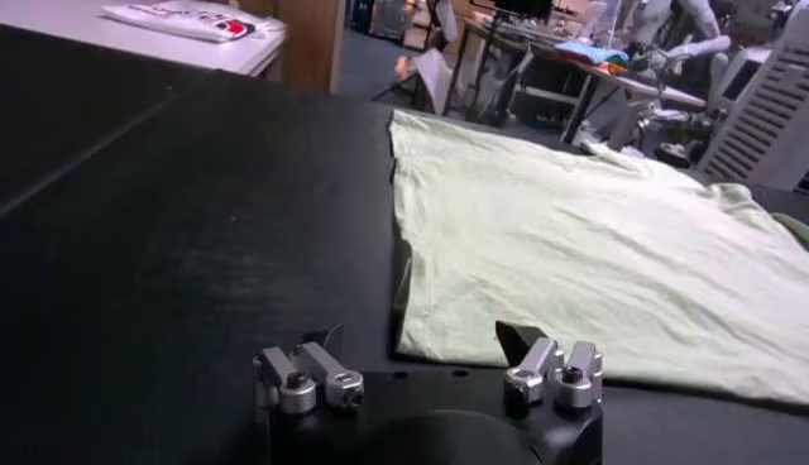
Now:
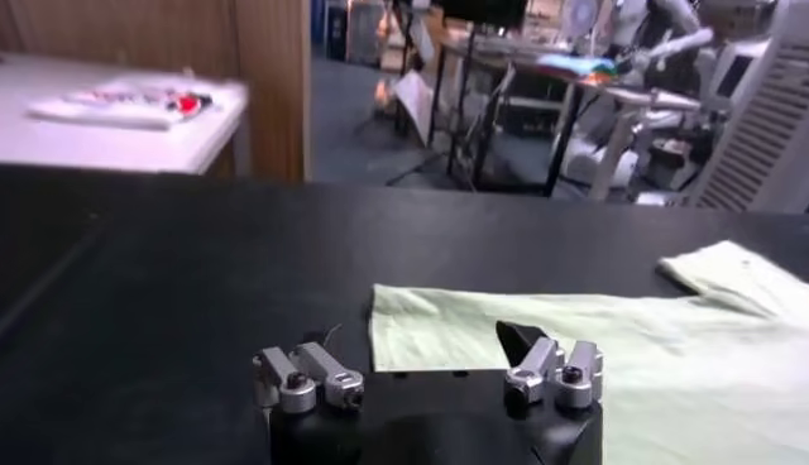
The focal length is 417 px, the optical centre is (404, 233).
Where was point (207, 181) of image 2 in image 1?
[256, 81]
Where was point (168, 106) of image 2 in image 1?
[218, 26]
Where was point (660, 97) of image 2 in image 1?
[667, 90]
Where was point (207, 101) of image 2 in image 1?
[251, 28]
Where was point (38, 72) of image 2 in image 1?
out of view
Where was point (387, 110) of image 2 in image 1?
[405, 84]
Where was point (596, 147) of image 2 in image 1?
[600, 139]
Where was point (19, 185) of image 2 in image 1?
[106, 59]
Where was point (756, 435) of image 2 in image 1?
[661, 279]
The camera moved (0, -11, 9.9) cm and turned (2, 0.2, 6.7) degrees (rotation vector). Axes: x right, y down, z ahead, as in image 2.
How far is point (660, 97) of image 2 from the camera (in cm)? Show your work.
Same point in image 1: (667, 90)
Lens distortion: small
Corrected for the turn = (667, 90) rotated by (-2, -0.2, -6.7) degrees = (644, 77)
Parallax in y = 77 - 97 = -20 px
Pixels from centre = 77 - 233 = -156 px
Depth = (focal length * move down - pixels from centre * move ahead) / parallax = (417 * (-11) - (-156) * 9.9) / (-20) = (-4587 - (-1544.4)) / (-20) = -3042.6 / (-20) = 152.1 cm
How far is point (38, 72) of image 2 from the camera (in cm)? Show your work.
Same point in image 1: out of view, so can't triangulate
Depth ≈ 81.7 cm
